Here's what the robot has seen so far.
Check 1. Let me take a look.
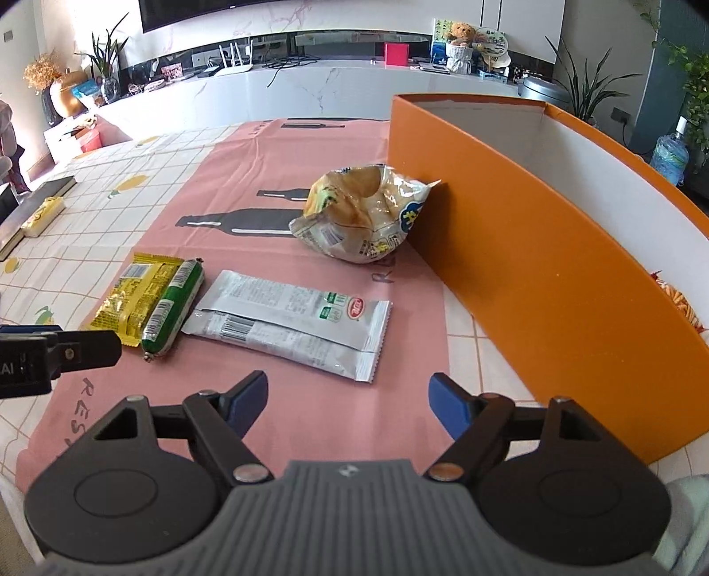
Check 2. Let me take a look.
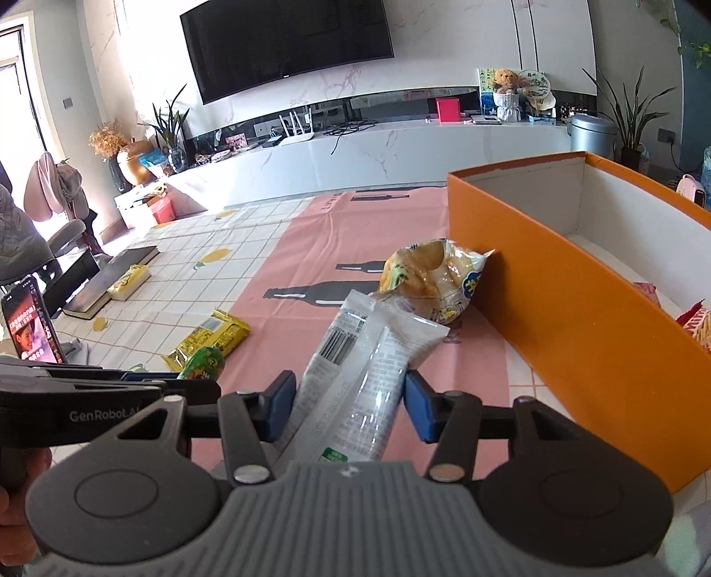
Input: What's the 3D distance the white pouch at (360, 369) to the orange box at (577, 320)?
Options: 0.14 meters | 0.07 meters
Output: 0.14 meters
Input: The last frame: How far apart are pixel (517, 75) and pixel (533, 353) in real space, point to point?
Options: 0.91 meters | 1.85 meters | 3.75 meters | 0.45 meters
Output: 1.85 meters
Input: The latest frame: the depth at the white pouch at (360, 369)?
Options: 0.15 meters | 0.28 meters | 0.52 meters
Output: 0.15 meters
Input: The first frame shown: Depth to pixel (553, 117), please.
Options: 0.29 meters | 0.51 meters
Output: 0.29 meters
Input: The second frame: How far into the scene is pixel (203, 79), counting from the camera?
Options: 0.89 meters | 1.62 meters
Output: 1.62 meters
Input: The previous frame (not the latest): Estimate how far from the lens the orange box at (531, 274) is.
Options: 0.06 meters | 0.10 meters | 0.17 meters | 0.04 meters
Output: 0.17 meters
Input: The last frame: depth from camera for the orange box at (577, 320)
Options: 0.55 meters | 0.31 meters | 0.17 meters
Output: 0.17 meters
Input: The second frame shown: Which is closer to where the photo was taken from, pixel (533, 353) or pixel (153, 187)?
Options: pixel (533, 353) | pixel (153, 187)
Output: pixel (533, 353)
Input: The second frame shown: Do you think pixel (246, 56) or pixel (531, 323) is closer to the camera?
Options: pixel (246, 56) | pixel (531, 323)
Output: pixel (531, 323)
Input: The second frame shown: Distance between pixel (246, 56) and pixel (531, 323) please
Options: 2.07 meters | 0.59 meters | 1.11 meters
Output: 2.07 meters
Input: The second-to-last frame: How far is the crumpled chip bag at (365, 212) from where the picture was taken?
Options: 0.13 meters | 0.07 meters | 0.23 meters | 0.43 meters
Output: 0.23 meters
